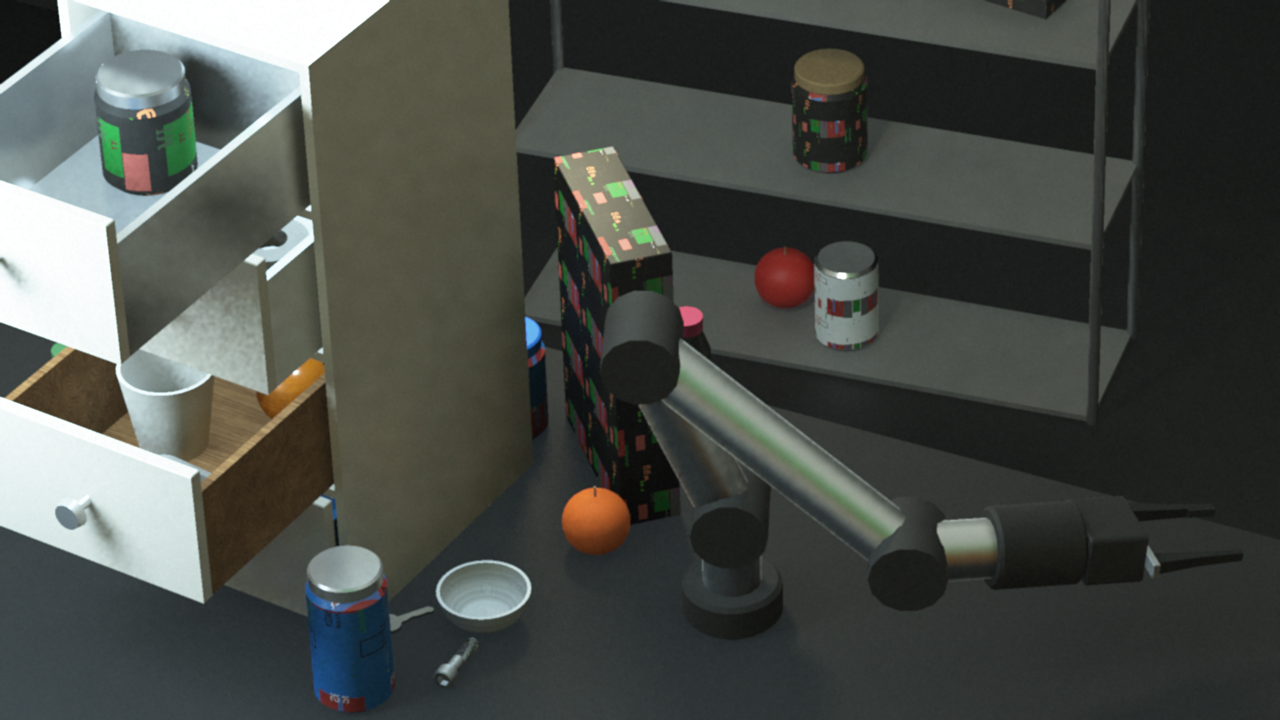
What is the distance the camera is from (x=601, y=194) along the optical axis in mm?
4220

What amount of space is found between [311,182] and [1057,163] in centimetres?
178.4

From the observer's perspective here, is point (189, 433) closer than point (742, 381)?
Yes

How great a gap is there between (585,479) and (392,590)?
23.4 cm

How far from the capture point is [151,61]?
3.941 meters

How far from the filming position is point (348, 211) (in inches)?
156.30

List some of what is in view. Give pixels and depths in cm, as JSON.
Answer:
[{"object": "bolt", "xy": [455, 664], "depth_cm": 412.5}]

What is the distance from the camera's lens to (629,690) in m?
4.113

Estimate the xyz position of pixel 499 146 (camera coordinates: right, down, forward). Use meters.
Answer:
(-0.120, -0.183, 4.155)

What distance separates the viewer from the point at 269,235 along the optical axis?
3.905m

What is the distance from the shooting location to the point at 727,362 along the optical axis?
5.661 metres

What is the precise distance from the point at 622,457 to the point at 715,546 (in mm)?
178

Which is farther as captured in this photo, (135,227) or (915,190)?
(915,190)

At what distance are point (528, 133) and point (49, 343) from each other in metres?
1.178

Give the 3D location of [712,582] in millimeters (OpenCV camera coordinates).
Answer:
(62, 190, 4154)

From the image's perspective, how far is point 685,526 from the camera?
14.093ft

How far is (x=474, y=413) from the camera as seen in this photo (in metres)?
4.255

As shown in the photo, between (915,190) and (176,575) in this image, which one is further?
(915,190)
